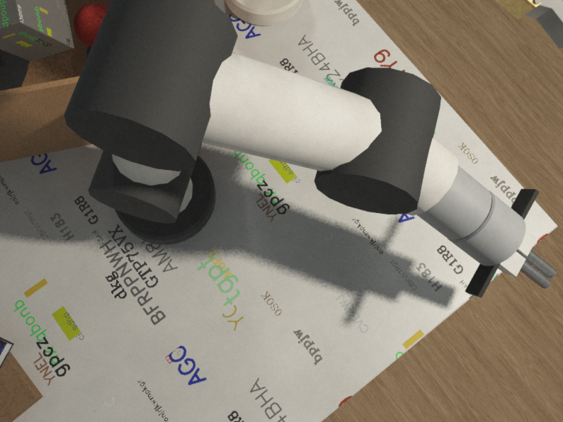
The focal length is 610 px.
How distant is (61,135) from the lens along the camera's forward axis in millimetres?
784

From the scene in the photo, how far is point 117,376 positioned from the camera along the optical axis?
2.466 ft

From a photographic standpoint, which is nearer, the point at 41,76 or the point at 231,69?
the point at 231,69

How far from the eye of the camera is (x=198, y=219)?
77.2cm

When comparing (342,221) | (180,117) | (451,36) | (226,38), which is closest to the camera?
(180,117)

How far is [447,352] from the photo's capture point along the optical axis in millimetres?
1637

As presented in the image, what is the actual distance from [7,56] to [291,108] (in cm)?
54.4

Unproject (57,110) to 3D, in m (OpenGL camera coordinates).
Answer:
(-0.265, 0.119, -0.719)

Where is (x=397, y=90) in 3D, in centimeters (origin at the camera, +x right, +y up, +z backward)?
(10.5, 10.9, -55.0)

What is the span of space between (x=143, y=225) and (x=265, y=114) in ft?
1.133

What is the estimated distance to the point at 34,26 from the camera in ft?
2.187

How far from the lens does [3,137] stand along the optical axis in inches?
29.56

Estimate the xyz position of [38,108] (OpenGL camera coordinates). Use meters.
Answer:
(-0.281, 0.119, -0.704)

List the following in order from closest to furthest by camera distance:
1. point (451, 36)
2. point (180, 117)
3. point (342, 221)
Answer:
point (180, 117) < point (342, 221) < point (451, 36)

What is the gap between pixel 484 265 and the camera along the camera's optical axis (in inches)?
25.52

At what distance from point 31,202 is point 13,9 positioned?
263 mm

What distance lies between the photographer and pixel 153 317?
30.39 inches

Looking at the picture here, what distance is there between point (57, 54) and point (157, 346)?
0.435 meters

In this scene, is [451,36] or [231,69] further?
[451,36]

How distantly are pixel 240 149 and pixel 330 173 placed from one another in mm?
90

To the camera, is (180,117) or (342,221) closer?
(180,117)

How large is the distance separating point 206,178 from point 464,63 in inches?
52.47

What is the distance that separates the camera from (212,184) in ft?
2.583
